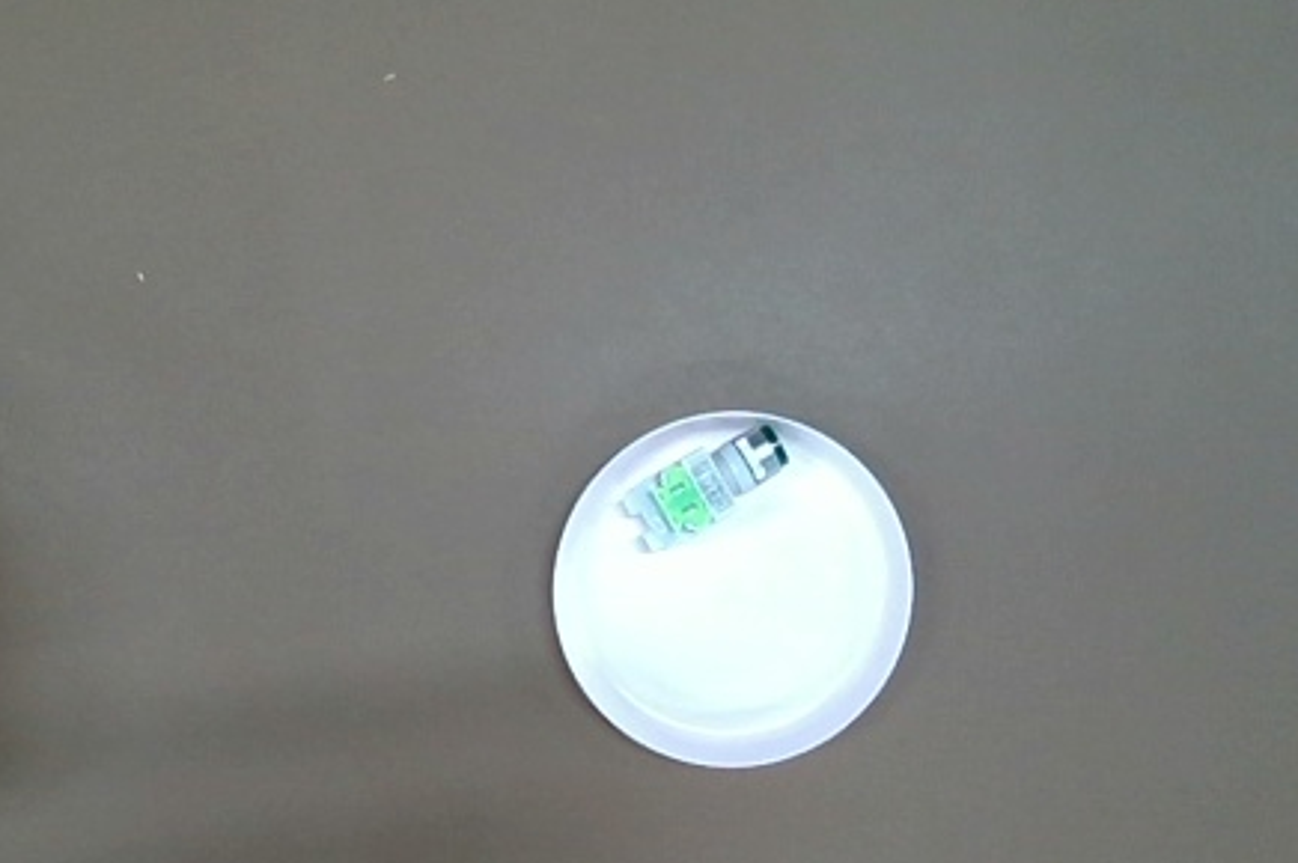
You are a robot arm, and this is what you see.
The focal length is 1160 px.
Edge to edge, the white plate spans 185 millimeters.
